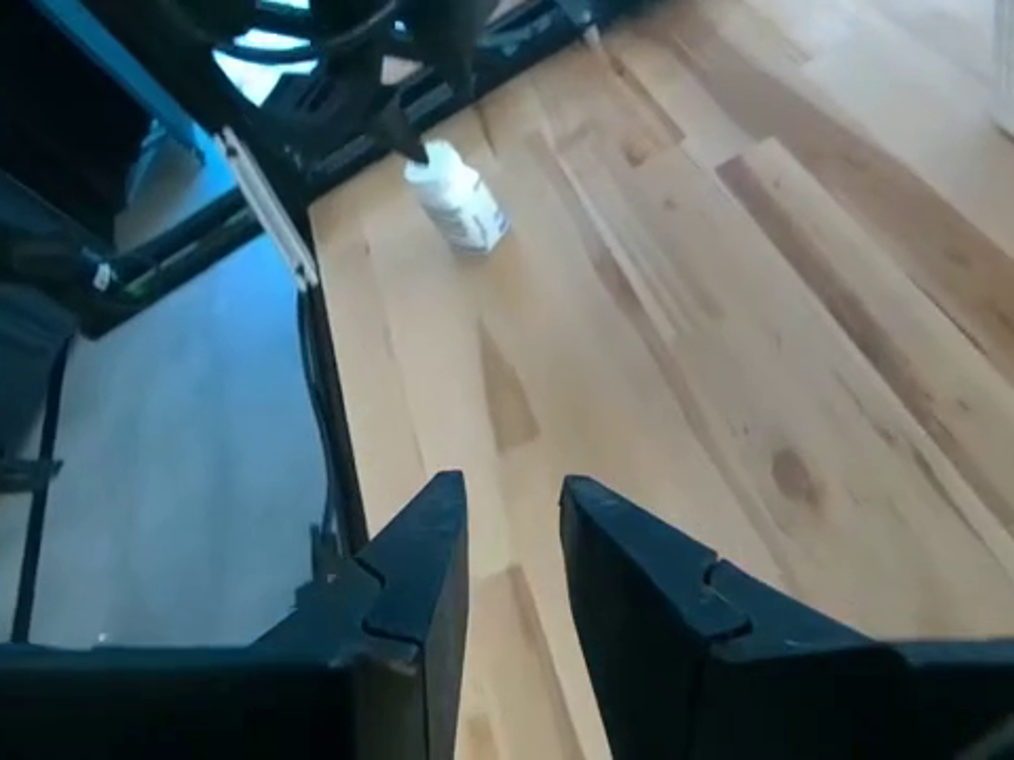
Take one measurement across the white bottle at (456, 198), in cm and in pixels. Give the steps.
Real size ≈ 4.5 cm
Opposite edges: (432, 217), (481, 180)
Size in the image = sqrt((481 - 432)^2 + (217 - 180)^2) = 61 px
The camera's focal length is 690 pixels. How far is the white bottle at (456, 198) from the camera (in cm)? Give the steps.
Depth = focal length * real size / size in the image = 690 * 4.5 / 61 = 50.9 cm
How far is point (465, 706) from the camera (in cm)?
37.7
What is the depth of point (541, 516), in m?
0.41
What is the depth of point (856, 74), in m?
0.46
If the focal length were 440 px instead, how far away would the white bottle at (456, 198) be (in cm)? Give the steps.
Depth = focal length * real size / size in the image = 440 * 4.5 / 61 = 32.5 cm
